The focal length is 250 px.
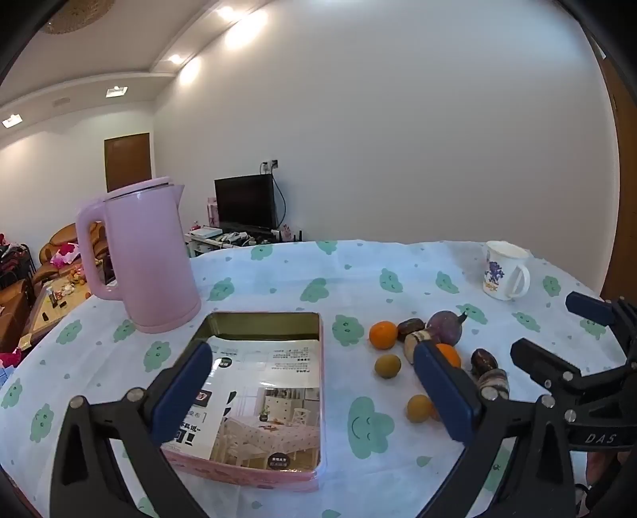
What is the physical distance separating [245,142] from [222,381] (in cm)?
216.7

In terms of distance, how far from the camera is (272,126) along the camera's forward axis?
66.34 inches

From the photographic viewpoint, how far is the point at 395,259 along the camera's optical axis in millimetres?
474

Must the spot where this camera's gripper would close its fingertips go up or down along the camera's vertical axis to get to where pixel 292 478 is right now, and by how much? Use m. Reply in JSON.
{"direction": "down", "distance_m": 0.099}

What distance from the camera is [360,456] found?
0.527 feet

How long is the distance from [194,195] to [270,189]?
4.900 feet

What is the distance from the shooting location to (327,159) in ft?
5.016

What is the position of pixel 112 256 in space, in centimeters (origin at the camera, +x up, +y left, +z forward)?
(2.5, 30.6, 27.9)

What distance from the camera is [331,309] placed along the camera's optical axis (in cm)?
38.3

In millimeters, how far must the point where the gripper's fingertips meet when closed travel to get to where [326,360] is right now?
167

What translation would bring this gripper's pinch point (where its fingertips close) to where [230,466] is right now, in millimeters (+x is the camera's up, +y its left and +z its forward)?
(-92, 53, -16)

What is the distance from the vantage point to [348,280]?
45.4 centimetres

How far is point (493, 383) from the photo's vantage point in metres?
0.170

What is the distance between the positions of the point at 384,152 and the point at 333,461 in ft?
4.913

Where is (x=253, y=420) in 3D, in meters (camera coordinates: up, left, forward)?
(-0.142, 0.057, 0.198)

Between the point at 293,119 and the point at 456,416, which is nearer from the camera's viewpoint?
the point at 456,416

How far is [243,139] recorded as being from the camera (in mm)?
1905

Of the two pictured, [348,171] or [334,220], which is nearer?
[348,171]

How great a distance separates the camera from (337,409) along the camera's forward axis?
8.33 inches

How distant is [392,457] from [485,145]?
1434 mm

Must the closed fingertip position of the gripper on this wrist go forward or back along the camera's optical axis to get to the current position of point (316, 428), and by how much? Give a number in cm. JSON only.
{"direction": "forward", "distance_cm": 6.0}

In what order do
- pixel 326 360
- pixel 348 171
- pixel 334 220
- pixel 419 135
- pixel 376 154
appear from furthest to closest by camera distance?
pixel 334 220
pixel 348 171
pixel 376 154
pixel 419 135
pixel 326 360

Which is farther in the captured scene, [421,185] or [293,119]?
[293,119]

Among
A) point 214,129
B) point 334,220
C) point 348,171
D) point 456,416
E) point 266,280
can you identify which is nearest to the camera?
point 456,416

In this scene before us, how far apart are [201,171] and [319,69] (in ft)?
5.851

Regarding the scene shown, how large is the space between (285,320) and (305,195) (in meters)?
1.569

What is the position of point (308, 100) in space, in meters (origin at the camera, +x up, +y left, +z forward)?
(1.234, 0.024, 1.428)
